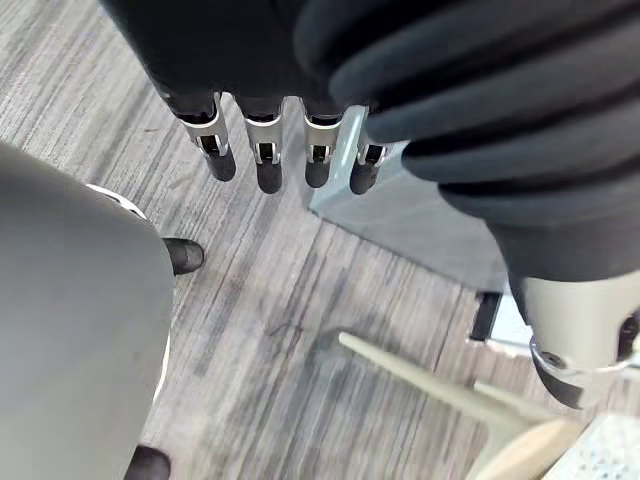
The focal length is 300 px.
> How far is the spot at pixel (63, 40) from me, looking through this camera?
532 millimeters
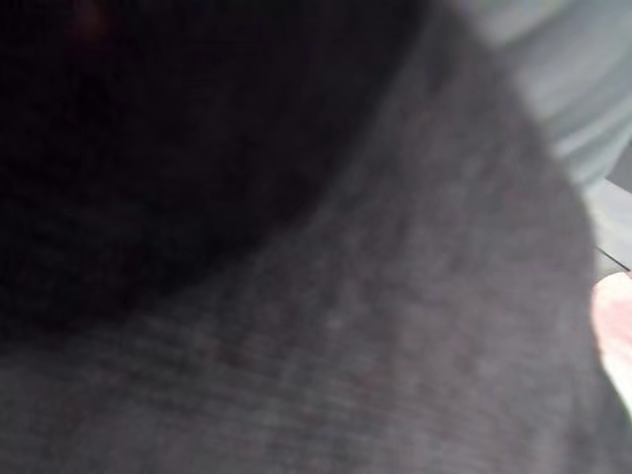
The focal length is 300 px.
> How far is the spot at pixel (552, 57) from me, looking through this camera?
92 millimeters
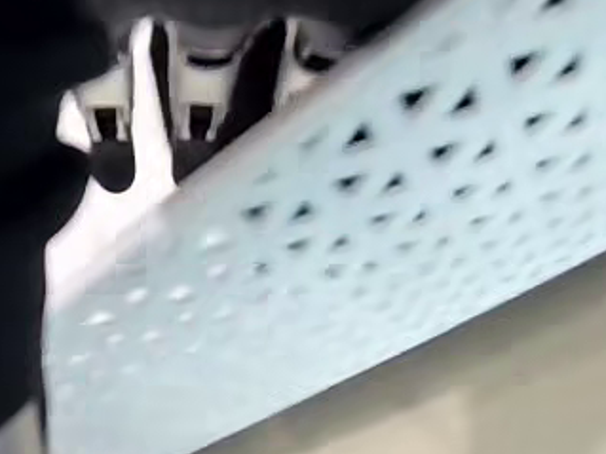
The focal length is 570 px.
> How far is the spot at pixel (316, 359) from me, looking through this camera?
148 millimeters
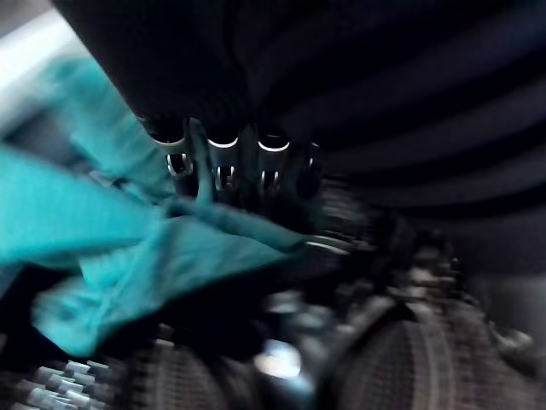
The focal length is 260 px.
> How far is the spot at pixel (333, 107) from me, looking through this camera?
62 millimeters
